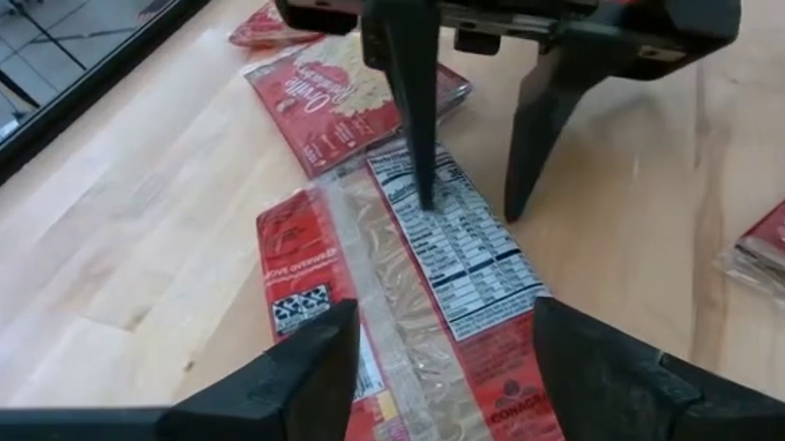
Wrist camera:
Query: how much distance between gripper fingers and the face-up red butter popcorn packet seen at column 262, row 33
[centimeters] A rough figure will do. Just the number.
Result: 35
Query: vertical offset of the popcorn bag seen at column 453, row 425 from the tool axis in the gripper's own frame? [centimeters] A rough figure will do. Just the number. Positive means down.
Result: 4
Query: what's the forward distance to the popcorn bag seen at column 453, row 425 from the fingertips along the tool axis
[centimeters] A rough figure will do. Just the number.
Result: 1
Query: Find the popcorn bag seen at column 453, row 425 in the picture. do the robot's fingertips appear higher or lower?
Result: higher
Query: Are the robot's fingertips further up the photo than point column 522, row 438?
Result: yes
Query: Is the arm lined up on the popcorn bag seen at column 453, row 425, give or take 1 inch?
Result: no
